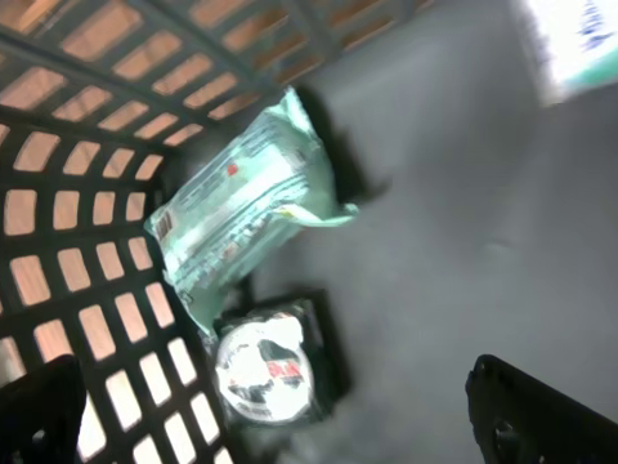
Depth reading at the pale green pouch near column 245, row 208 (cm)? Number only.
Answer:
20.1
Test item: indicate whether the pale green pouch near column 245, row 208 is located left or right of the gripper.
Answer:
left
